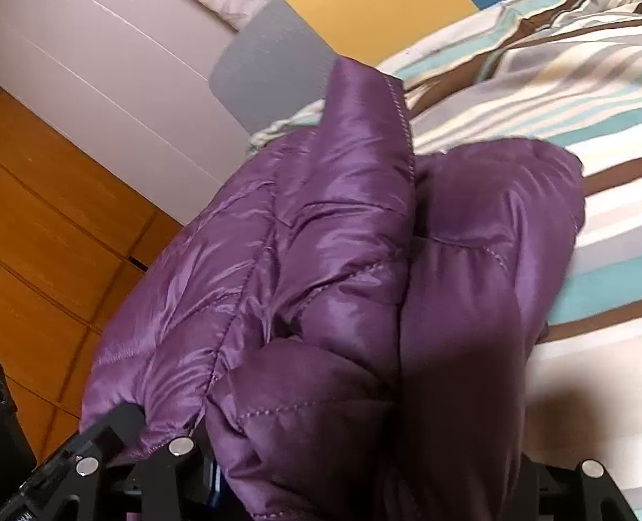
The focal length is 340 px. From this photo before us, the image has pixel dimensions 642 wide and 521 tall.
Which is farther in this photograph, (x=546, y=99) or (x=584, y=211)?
(x=546, y=99)

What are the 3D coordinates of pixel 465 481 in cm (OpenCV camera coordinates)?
(3.2, 4.8, 5.8)

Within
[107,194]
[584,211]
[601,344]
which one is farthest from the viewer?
[107,194]

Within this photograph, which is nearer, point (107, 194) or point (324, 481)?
point (324, 481)

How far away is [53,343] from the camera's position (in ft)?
3.675

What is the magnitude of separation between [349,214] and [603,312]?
11.6 centimetres

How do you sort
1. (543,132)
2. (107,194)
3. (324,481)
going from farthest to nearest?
(107,194), (543,132), (324,481)

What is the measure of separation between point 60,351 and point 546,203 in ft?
5.469

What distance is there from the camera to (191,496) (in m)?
0.060

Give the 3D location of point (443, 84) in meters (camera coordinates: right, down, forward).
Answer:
(0.136, -0.206, 0.331)

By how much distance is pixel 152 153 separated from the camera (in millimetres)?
1530

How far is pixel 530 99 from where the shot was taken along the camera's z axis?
0.223m

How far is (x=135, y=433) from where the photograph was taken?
0.123m

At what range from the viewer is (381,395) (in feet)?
0.270

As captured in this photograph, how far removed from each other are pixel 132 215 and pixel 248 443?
1.913 m

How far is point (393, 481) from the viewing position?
69 millimetres

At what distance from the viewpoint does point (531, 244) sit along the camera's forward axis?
0.345 ft

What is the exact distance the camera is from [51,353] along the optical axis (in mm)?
1096

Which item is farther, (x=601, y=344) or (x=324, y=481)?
(x=601, y=344)

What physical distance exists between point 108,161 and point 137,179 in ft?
0.723

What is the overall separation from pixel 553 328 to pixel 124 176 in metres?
2.044

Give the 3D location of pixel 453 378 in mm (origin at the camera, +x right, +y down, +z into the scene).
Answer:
(34, 30, 78)

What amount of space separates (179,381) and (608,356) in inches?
6.68
